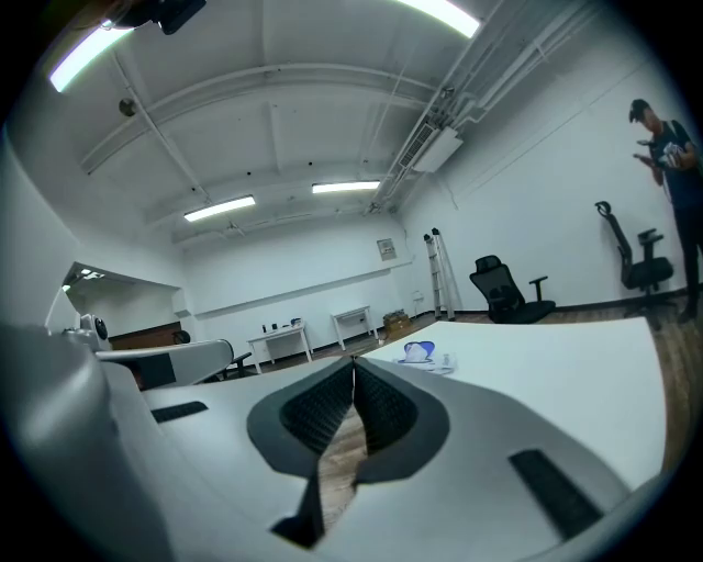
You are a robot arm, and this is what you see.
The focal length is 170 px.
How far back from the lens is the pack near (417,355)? 0.46 m
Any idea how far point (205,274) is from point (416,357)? 4.38 m
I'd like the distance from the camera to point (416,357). 0.45 m
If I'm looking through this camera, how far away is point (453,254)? 2.98 m
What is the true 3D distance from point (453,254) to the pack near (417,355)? 3.15 m
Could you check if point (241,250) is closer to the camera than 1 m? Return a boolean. False
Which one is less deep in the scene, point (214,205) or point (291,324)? Point (214,205)
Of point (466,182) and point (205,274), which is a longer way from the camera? Point (205,274)
